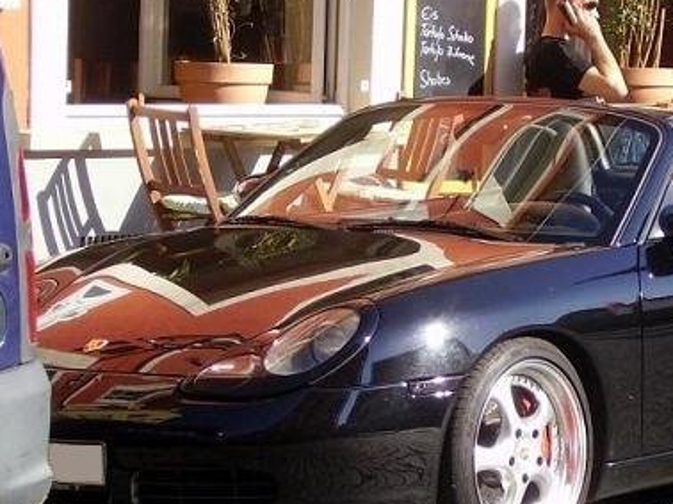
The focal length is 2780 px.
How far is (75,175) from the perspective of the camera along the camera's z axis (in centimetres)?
1481

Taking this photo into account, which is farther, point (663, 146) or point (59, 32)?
point (59, 32)

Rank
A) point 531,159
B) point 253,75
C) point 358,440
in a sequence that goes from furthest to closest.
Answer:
1. point 253,75
2. point 531,159
3. point 358,440

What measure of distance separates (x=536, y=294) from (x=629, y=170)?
0.82 metres

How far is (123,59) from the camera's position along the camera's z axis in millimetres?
15853

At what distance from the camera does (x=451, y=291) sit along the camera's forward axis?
7459mm

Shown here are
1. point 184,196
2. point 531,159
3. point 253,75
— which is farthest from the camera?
point 253,75

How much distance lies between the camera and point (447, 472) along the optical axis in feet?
23.9

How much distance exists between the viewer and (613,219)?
8.11 meters

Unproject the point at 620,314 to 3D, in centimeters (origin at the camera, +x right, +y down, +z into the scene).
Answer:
(80, 18, 784)

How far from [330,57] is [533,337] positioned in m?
8.92

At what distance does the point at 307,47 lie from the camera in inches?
646

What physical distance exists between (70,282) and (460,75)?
8760mm

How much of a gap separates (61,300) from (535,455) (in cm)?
148

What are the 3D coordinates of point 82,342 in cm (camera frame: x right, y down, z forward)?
(-70, 25, 763)

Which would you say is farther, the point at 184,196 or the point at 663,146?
the point at 184,196

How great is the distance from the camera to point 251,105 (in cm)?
1583

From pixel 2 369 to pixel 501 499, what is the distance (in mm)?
1722

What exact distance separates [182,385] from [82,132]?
7633mm

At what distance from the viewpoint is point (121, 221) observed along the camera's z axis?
15.0 meters

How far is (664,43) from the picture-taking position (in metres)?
18.8

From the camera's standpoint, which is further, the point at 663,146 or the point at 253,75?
the point at 253,75

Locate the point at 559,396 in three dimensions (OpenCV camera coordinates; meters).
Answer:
(0.62, 0.40, 7.68)
